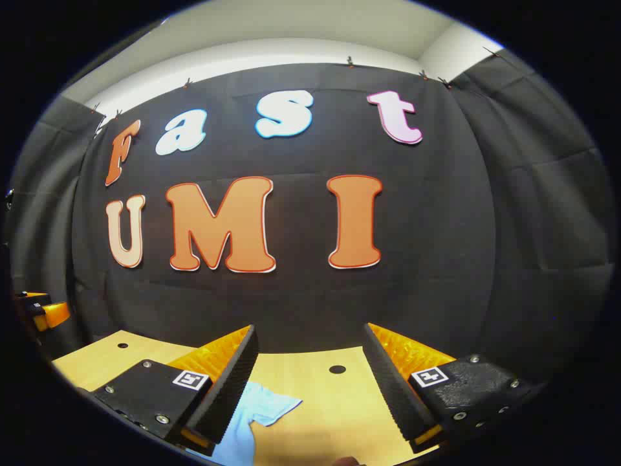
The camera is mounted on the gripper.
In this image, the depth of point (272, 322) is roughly 23.9 inches.
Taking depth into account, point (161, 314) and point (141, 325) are 6.4 inches apart.
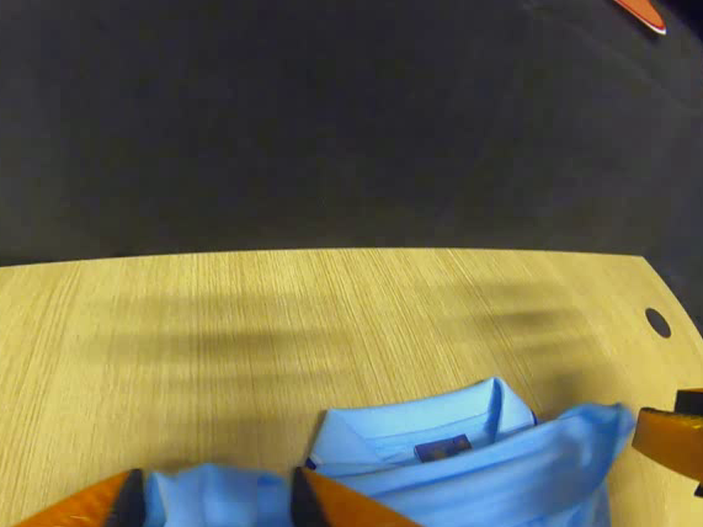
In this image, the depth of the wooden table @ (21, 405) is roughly 7.4 inches.
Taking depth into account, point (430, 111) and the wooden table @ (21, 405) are 16.5 inches apart.
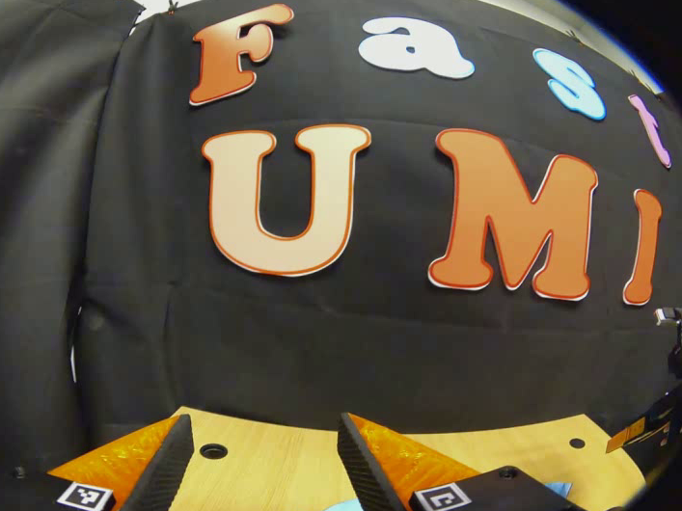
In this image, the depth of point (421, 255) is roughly 20.7 inches.
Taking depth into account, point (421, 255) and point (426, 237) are 1.5 inches apart.
